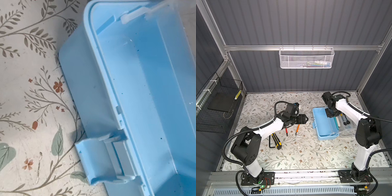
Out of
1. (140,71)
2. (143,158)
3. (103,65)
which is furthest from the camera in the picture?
(140,71)

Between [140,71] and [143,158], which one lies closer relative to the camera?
[143,158]

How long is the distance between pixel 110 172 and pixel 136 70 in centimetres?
16.2

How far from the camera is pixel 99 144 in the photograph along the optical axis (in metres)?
0.207

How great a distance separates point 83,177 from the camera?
22.5 cm

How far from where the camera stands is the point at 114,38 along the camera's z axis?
30.4cm

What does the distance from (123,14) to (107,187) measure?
0.595 ft

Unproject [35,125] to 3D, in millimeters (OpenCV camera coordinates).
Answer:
(-65, 28, 206)

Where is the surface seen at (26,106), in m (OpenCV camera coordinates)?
(-0.074, 0.009, 0.204)

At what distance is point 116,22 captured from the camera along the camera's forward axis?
0.242 metres

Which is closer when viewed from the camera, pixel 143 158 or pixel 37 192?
pixel 37 192

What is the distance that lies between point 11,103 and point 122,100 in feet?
0.490

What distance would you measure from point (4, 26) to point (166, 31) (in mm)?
172

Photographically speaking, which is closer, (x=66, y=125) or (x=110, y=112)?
(x=110, y=112)

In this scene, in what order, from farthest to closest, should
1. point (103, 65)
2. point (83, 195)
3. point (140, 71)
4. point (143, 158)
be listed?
point (140, 71) > point (143, 158) > point (83, 195) > point (103, 65)

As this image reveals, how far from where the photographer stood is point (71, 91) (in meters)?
0.234

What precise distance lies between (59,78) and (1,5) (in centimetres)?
9.1

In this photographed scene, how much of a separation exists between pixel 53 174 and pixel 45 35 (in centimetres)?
14.6

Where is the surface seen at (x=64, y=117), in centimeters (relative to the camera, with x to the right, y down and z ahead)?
(-3.9, 2.2, 22.8)

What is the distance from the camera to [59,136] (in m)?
0.219

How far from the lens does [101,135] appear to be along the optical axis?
0.688ft

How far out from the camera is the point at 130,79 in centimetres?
30.6

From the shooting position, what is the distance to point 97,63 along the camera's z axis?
0.179 m
